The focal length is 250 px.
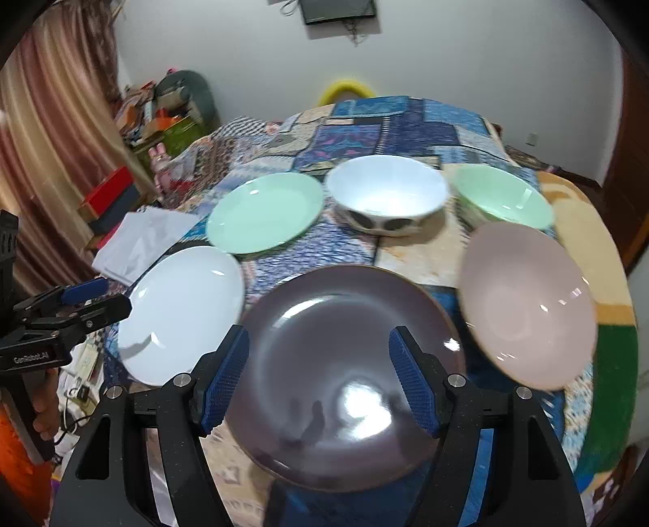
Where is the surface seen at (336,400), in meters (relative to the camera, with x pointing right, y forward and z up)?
(0.014, 0.167, -0.097)

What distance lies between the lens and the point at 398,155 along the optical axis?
493 millimetres

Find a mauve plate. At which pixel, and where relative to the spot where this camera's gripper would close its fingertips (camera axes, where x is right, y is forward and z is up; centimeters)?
(345, 372), offset (2.0, 5.1, -4.2)

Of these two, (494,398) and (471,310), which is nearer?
(494,398)

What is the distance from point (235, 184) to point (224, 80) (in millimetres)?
1259

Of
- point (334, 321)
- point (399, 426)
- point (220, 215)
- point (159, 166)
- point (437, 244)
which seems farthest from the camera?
point (159, 166)

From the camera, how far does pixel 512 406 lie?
0.052 meters

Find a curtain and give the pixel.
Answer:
[48, 161]

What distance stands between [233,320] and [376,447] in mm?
169

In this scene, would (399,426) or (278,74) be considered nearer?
(399,426)

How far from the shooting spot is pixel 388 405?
0.508 ft

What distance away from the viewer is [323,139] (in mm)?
635

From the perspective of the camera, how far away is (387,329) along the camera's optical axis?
0.191 m

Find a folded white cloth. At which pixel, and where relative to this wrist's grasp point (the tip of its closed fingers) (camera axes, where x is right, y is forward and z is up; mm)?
(142, 243), offset (-534, 495, 118)

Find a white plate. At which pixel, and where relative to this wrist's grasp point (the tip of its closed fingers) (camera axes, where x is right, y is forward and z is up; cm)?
(182, 316), offset (-15.7, 12.8, -1.8)

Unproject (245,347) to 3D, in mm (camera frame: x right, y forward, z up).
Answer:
(-31, 102, -34)

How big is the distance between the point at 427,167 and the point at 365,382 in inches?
10.20

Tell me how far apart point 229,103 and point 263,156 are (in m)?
1.195

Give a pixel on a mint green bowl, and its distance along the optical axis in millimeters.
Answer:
(503, 200), 263 millimeters

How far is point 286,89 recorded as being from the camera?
122.9 centimetres

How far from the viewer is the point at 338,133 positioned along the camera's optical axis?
0.636m

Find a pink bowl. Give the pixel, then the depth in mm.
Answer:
(527, 304), 176 mm

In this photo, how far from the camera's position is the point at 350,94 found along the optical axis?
1177 mm
